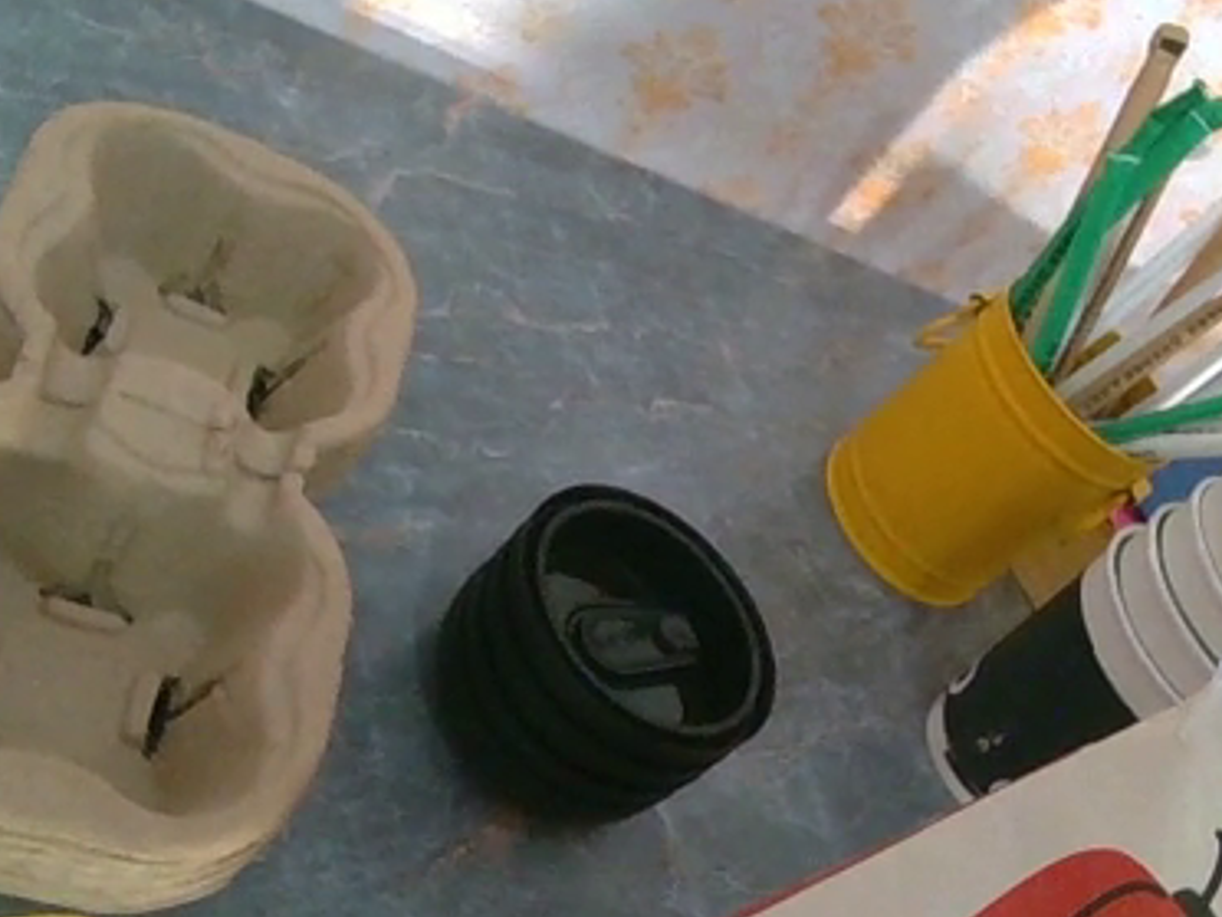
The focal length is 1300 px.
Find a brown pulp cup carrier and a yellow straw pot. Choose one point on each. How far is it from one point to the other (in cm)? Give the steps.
Brown pulp cup carrier: at (60, 645), depth ≈ 30.2 cm
Yellow straw pot: at (970, 465), depth ≈ 51.6 cm
Offset in the image plane ≈ 26.3 cm
Depth offset = 51.6 − 30.2 = 21.4 cm
Distance = √(offset in the image plane² + depth offset²) = √(26.3² + 21.4²) = 33.9 cm
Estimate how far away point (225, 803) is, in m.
0.266
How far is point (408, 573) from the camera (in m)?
0.410
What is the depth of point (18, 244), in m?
0.306
